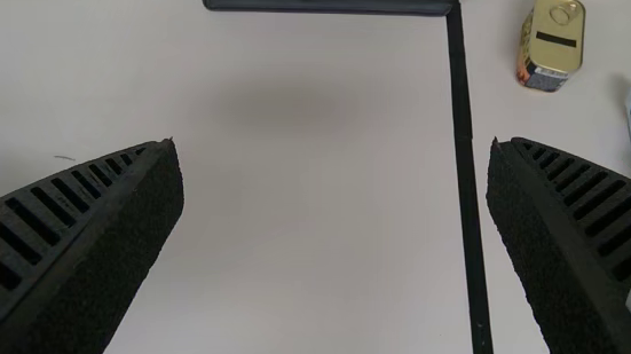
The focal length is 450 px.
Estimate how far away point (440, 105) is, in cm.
48.8
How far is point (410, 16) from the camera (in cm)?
53.6
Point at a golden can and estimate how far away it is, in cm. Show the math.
Location: (553, 31)
Endpoints: (521, 38), (582, 46)
Span in the image = √((582 − 521)² + (46 − 38)²) = 62 px
Physical span ≈ 6.1 cm
Depth = focal length × physical span / span in the image = 450 × 6.1 / 62 = 44.3 cm
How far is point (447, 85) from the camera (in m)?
0.499
